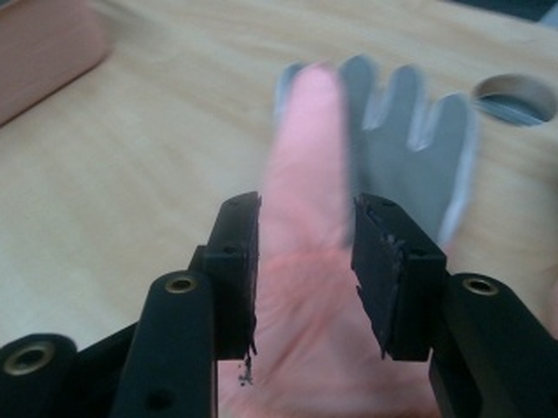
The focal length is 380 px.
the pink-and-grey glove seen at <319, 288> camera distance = 13.7 cm
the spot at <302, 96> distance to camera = 18.6 cm
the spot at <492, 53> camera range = 27.4 cm
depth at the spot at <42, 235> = 22.9 cm
